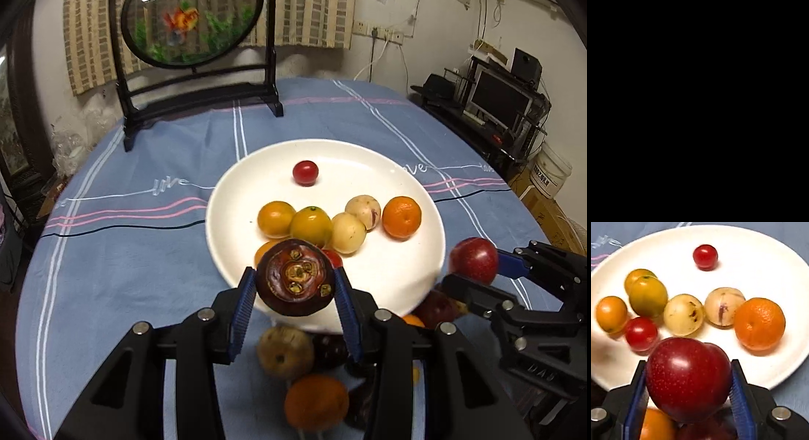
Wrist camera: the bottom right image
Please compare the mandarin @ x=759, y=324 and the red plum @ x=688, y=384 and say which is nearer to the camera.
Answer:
red plum
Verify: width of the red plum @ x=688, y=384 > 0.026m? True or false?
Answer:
true
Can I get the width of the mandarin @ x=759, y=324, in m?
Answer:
0.043
